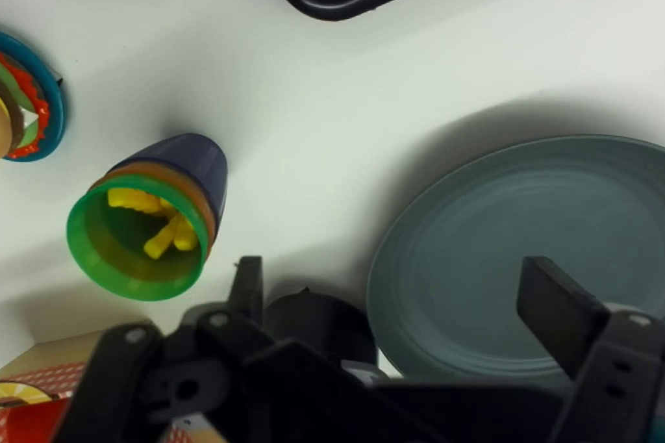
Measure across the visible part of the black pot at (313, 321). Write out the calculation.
Real span ≈ 9.3 cm
Edges: (272, 301), (376, 350)
Apparent span = √((376 - 272)² + (350 - 301)²) = 115 px
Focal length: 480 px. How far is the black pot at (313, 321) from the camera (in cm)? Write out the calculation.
Depth = focal length × real span / apparent span = 480 × 9.3 / 115 = 38.8 cm
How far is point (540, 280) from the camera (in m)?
0.145
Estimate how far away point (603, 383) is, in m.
0.086
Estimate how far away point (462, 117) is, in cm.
32.0
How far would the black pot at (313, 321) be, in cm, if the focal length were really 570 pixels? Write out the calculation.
Depth = focal length × real span / apparent span = 570 × 9.3 / 115 = 46.1 cm
